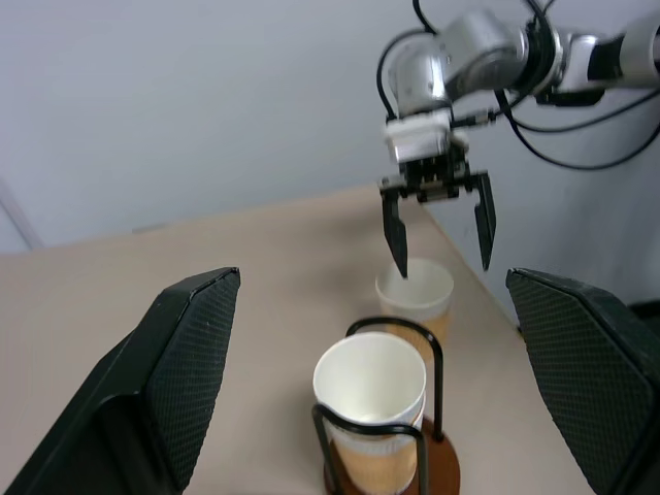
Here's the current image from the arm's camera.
| excess range of the surface at 468,279 relative to the surface at 459,62 | 14.0cm |
| the surface at 499,44 range from camera | 33.7cm |
| which nearer the surface at 183,307 or the surface at 427,228 | the surface at 183,307 |
| depth to the surface at 404,366 | 28.4cm |
| the surface at 411,458 depth | 27.0cm |
